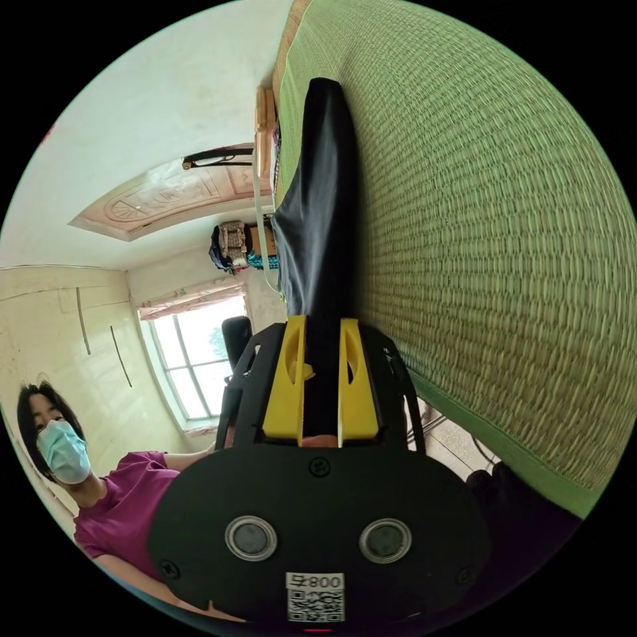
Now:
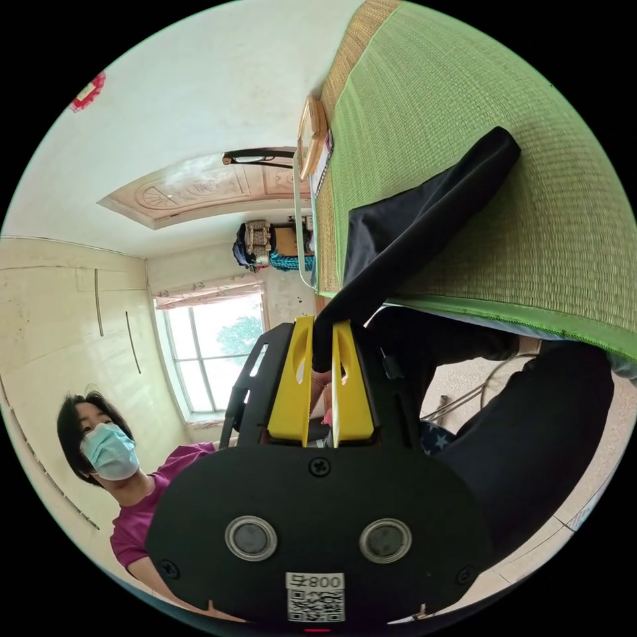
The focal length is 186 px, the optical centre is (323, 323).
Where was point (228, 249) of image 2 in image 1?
[205, 252]
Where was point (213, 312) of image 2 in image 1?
[197, 318]
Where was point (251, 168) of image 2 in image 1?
[214, 169]
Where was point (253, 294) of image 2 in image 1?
[235, 296]
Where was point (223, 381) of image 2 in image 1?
[214, 387]
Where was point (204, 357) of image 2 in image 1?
[194, 364]
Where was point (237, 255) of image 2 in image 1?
[213, 259]
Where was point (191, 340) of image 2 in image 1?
[179, 348]
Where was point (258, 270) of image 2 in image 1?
[238, 272]
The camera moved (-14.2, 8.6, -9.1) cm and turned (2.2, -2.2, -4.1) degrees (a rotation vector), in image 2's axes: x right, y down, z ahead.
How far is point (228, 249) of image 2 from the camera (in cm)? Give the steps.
Match in image 1: (205, 252)
Lens distortion: too large to triangulate
Depth by eye ~ 326.5 cm
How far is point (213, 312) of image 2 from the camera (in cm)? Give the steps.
Match in image 1: (197, 318)
Lens distortion: too large to triangulate
Depth by eye ~ 368.1 cm
